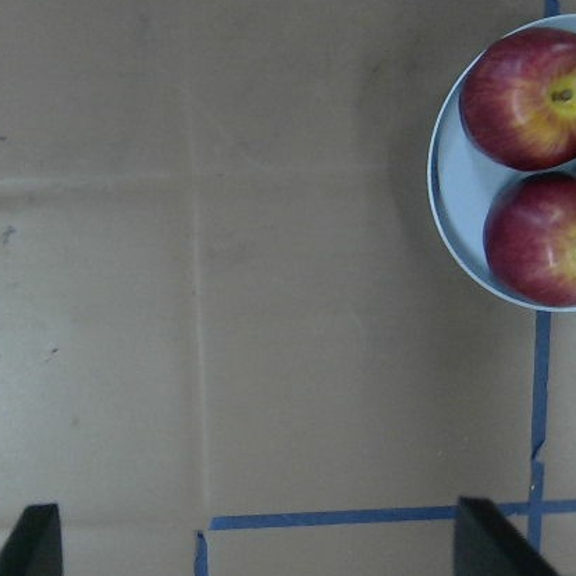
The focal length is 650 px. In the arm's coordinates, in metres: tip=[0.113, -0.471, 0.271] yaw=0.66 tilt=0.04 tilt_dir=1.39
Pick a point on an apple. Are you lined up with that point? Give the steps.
Apple: pixel (534, 95)
Where the gripper would land: (216, 340)
Error right in the image: about 0.169 m
Error up in the image: about 0.141 m
Image right, in the arm's axes = (cos(yaw), sin(yaw)) = (cos(0.66), sin(0.66)) = (0.790, 0.613)
Image up, in the arm's axes = (-sin(yaw), cos(yaw)) = (-0.613, 0.790)
Move = error right * image right + error up * image up = 0.169 * (0.790, 0.613) + 0.141 * (-0.613, 0.790) = (0.047, 0.215) m
Target = tip + move = (0.113, -0.471) + (0.047, 0.215) = (0.160, -0.256) m
Distance to move = sqrt(0.047^2 + 0.215^2) = 0.220 m
Lined up (within 0.02 m)? 0.220 >= 0.02, so no
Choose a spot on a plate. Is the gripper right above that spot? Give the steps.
Plate: pixel (468, 180)
Where the gripper would land: (216, 340)
Error right in the image: about 0.161 m
Error up in the image: about 0.102 m
Image right, in the arm's axes = (cos(yaw), sin(yaw)) = (cos(0.66), sin(0.66)) = (0.790, 0.613)
Image up, in the arm's axes = (-sin(yaw), cos(yaw)) = (-0.613, 0.790)
Move = error right * image right + error up * image up = 0.161 * (0.790, 0.613) + 0.102 * (-0.613, 0.790) = (0.065, 0.179) m
Target = tip + move = (0.113, -0.471) + (0.065, 0.179) = (0.178, -0.292) m
Distance to move = sqrt(0.065^2 + 0.179^2) = 0.190 m
Lined up (within 0.02 m)? 0.190 >= 0.02, so no
